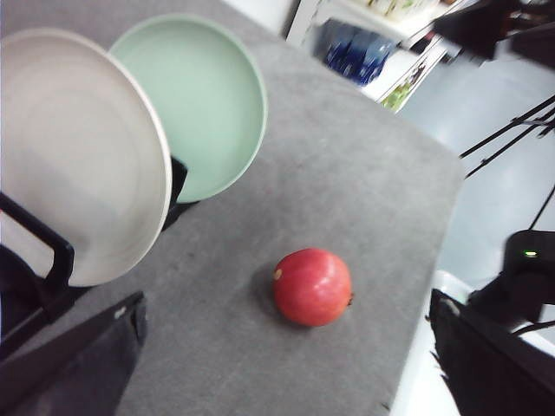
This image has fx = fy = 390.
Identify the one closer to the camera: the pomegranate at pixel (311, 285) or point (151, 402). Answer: Point (151, 402).
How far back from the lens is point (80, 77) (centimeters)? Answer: ~32.4 centimeters.
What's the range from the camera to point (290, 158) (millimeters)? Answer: ~626 millimeters.
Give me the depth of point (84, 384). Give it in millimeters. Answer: ~89 millimeters.
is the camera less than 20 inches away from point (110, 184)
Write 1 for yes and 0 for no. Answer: 1
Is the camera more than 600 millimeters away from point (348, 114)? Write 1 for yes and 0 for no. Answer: 1
